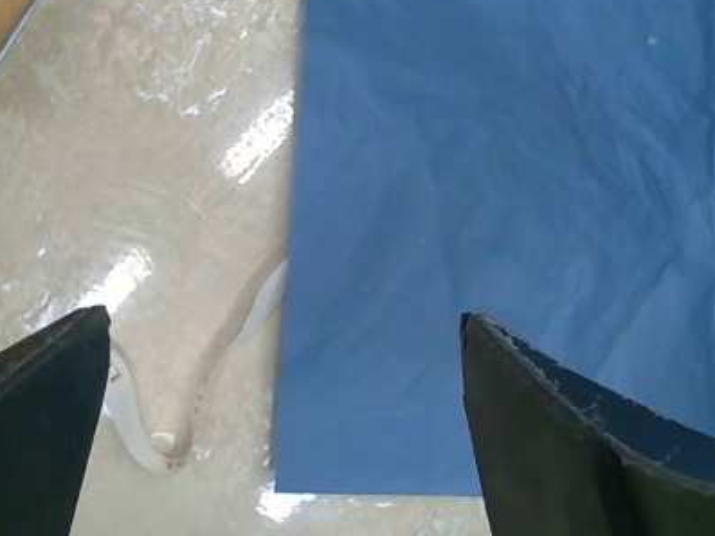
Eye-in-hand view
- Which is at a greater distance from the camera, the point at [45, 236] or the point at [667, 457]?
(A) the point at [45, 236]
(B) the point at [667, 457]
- (A) the point at [45, 236]
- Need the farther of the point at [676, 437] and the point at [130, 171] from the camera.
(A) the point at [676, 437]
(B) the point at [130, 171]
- (B) the point at [130, 171]
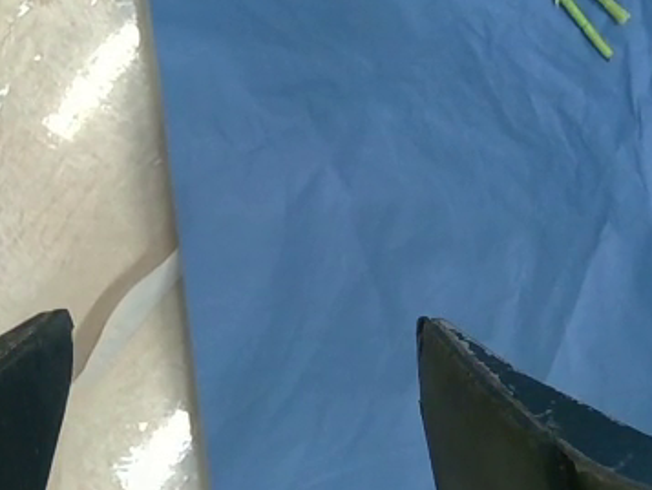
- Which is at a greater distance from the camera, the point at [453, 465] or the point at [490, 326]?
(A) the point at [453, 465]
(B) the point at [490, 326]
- (B) the point at [490, 326]
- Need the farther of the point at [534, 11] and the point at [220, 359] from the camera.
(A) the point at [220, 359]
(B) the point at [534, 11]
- (B) the point at [534, 11]
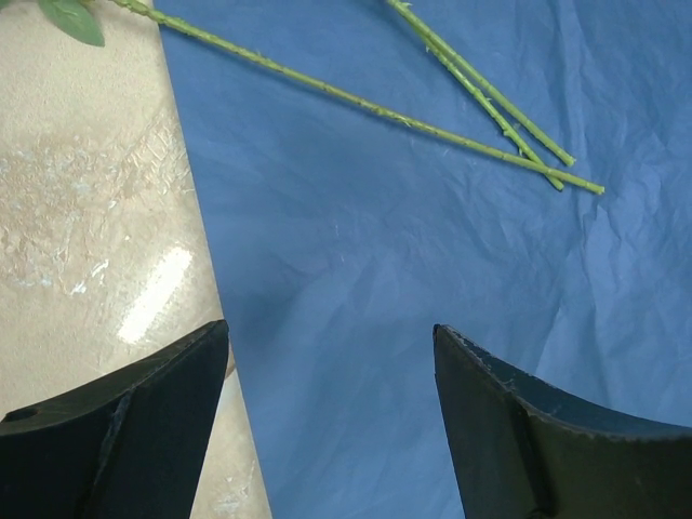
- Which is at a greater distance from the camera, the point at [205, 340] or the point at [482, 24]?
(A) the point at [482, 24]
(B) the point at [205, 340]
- (A) the point at [482, 24]
